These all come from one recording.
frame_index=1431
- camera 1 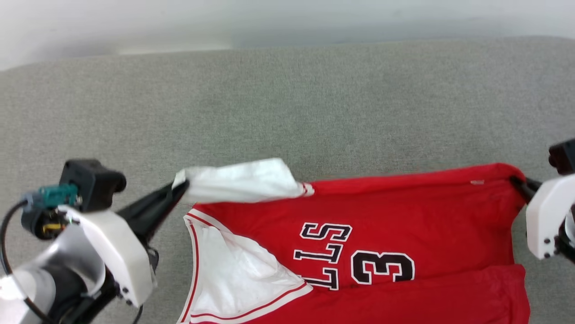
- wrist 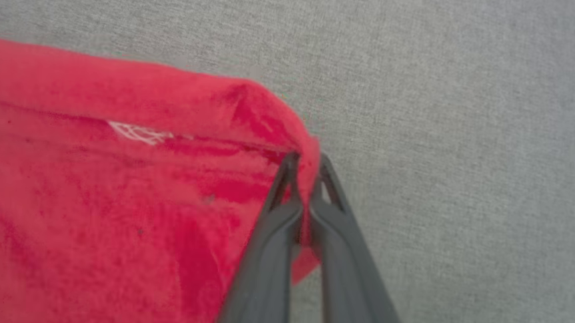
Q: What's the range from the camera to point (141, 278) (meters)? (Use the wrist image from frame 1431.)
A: 0.16 m
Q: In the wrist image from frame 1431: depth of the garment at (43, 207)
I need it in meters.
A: 0.16 m
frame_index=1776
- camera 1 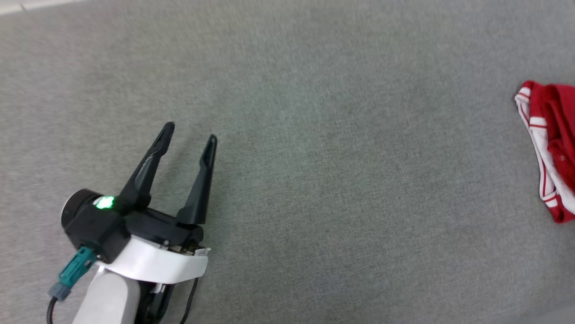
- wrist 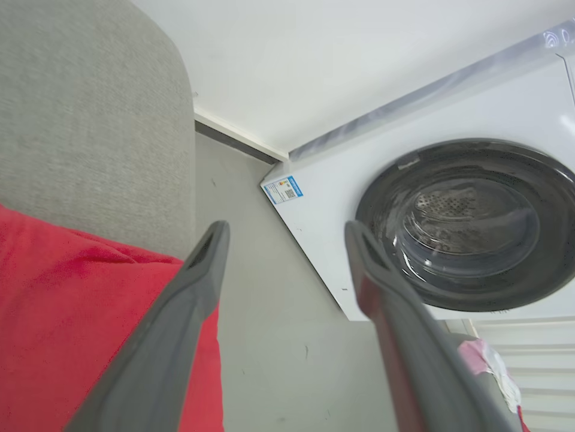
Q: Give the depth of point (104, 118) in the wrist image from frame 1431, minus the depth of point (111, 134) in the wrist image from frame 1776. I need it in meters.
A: -0.07 m
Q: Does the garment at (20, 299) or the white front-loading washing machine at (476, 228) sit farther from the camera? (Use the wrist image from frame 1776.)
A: The white front-loading washing machine
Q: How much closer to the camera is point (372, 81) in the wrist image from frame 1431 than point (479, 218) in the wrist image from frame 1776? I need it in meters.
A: 0.43 m
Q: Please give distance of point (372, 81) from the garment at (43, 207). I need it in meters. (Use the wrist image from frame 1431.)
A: 0.18 m
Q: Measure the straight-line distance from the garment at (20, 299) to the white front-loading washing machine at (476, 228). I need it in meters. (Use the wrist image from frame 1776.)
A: 0.74 m
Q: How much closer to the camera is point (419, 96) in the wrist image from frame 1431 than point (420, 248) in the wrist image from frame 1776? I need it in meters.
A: 0.53 m
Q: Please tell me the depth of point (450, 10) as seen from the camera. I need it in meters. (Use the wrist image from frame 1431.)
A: 0.21 m
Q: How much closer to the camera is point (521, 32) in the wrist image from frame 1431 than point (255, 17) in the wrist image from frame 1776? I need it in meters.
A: 0.27 m
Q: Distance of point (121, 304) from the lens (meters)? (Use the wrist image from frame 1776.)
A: 0.19 m
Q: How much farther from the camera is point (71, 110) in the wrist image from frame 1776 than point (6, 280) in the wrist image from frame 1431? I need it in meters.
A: 0.06 m
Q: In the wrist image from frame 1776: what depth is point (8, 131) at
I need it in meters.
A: 0.17 m
